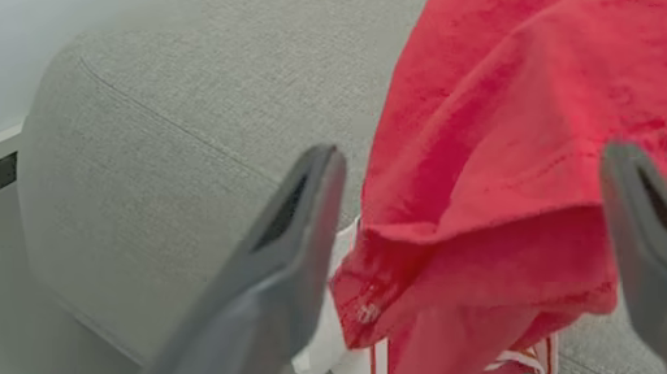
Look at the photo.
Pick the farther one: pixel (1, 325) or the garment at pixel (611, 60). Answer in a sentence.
From the camera's viewpoint, the farther of pixel (1, 325) and the garment at pixel (611, 60) is pixel (1, 325).
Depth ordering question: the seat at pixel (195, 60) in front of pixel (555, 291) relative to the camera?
no
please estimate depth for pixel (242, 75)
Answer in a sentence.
The camera is separated from pixel (242, 75) by 45.4 cm.
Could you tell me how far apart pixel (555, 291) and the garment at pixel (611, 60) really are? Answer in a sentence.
The actual distance between pixel (555, 291) and the garment at pixel (611, 60) is close to 6.0 cm.
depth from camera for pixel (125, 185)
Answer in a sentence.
The camera's distance to pixel (125, 185) comes out to 45.5 cm.
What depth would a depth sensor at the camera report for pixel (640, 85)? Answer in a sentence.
The depth of pixel (640, 85) is 14.4 cm.
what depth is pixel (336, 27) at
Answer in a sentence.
In camera coordinates, pixel (336, 27) has a depth of 49.4 cm.
